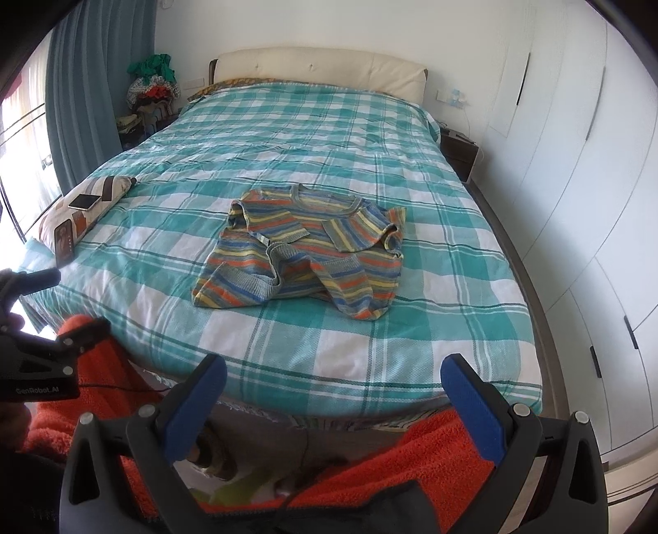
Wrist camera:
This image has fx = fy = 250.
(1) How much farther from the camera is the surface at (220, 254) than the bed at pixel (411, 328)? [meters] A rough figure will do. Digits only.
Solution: 0.07
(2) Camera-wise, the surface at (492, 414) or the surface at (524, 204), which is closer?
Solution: surface at (492, 414)
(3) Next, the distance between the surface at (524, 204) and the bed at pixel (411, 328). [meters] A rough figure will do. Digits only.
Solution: 1.45
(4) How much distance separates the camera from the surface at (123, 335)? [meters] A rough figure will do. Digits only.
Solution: 0.34
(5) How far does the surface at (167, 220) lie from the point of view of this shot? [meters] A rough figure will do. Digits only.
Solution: 0.54
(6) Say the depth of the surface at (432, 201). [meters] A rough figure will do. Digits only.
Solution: 0.67
